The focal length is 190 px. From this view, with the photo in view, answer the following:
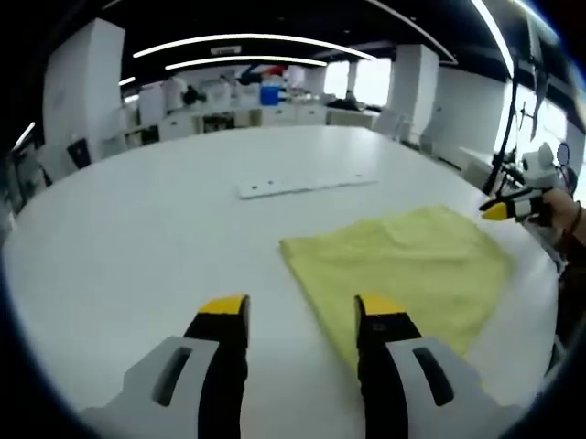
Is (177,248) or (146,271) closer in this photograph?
(146,271)

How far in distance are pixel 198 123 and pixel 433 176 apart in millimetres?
2466

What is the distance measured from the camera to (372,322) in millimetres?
79

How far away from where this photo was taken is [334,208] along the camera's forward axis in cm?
30.0

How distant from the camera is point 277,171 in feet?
1.31

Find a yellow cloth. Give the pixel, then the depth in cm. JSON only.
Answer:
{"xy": [413, 265], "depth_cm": 20.2}

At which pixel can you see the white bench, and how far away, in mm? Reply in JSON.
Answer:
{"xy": [136, 229], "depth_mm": 222}

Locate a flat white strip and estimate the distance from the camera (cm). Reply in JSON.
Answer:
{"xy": [307, 186], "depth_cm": 35.1}

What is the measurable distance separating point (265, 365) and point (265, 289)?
2.99 inches

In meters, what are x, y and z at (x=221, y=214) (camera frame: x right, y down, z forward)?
(-0.115, -0.001, 0.269)

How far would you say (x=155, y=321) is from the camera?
12.5cm

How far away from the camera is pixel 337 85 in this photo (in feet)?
17.24

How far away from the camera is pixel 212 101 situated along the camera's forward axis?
65.17 inches

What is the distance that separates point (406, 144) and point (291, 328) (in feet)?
11.52

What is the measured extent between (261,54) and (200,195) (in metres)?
6.86

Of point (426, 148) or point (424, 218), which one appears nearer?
point (424, 218)

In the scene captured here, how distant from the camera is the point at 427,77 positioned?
106.41 inches

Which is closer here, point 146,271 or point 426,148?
point 146,271

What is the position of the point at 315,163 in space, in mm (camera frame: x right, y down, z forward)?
(36, -123, 453)

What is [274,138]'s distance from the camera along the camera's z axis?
2.078 ft
